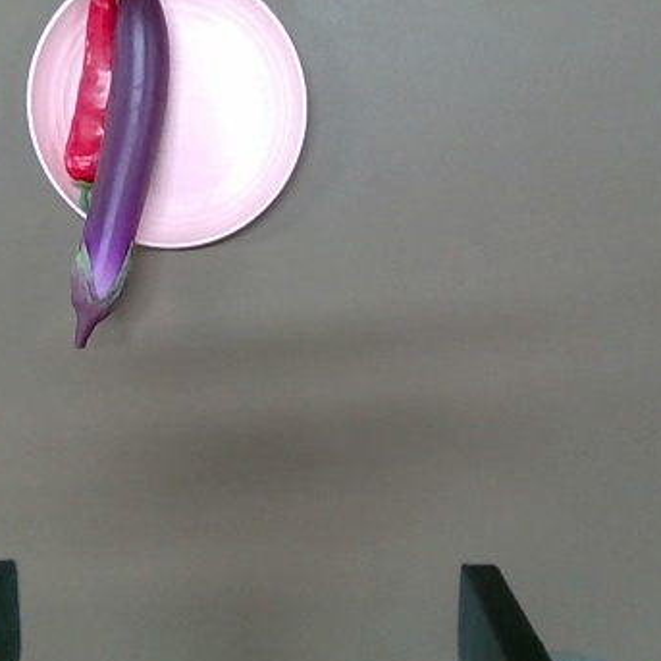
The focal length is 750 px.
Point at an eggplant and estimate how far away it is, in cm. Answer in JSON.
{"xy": [139, 58], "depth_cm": 49.6}
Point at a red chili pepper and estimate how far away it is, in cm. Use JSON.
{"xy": [83, 143], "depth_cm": 52.3}
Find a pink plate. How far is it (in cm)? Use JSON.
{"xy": [234, 126], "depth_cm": 54.1}
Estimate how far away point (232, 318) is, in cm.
57.3
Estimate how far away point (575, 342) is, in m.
0.57
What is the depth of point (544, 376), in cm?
57.8
